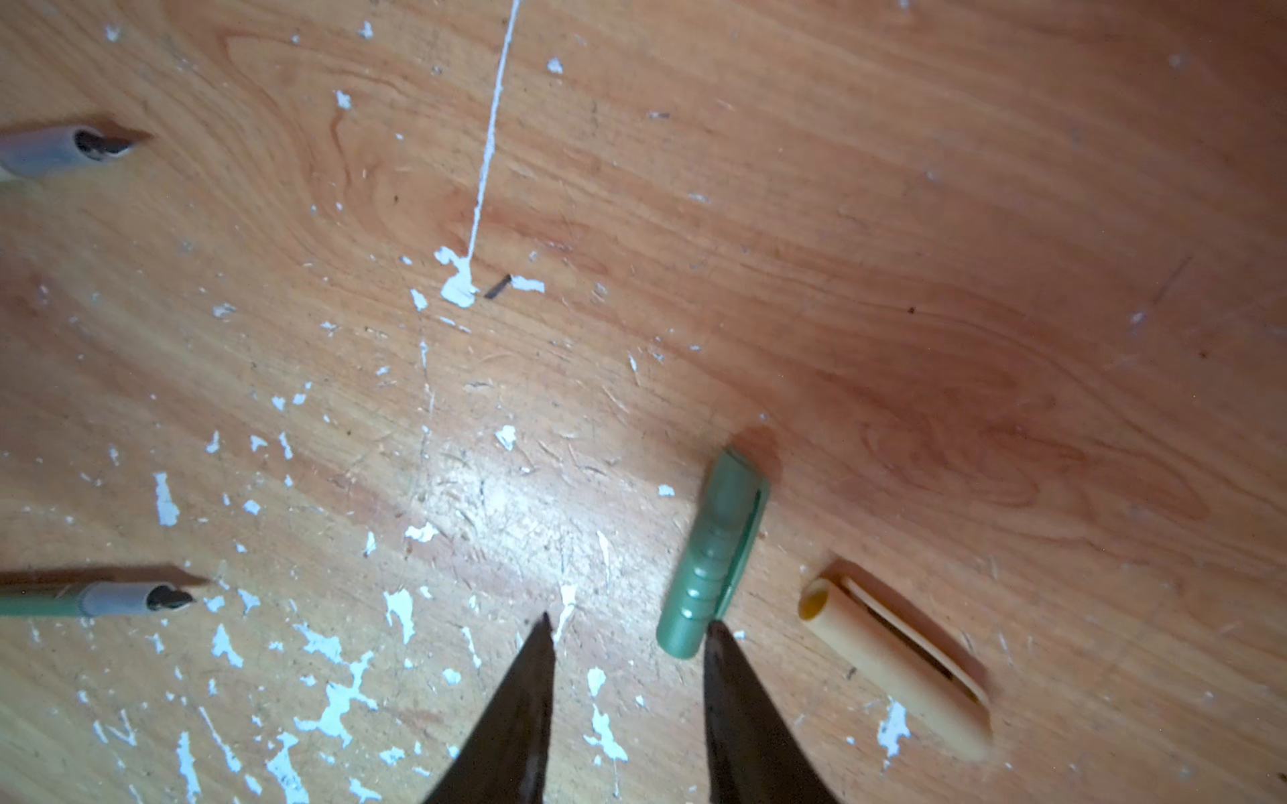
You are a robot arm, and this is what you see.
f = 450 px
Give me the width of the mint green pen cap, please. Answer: 1.8 cm
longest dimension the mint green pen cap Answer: 5.8 cm
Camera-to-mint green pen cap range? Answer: 12.0 cm
